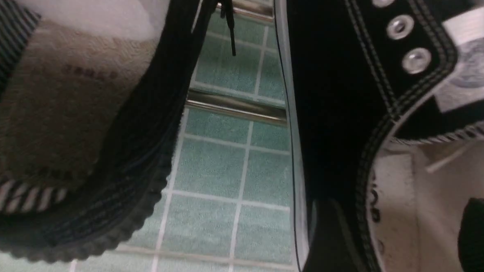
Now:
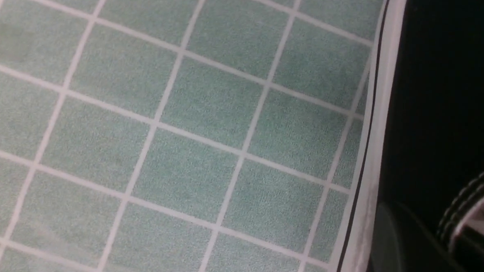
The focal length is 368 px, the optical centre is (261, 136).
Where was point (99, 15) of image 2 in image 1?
out of view
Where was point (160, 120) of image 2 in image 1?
out of view
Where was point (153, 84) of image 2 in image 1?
out of view
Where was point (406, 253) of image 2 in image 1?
on the gripper
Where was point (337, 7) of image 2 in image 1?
out of view
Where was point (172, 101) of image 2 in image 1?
out of view
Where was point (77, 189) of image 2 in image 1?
out of view
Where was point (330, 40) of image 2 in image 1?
out of view
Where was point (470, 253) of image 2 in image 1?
on the gripper
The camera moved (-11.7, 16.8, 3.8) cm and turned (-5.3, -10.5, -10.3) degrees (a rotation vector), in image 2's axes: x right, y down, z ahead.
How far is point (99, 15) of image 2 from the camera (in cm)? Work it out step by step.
In image 1: out of view, so can't triangulate
Estimated depth ≈ 19.4 cm
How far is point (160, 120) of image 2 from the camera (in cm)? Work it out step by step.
In image 1: out of view, so can't triangulate
Estimated depth ≈ 19.1 cm
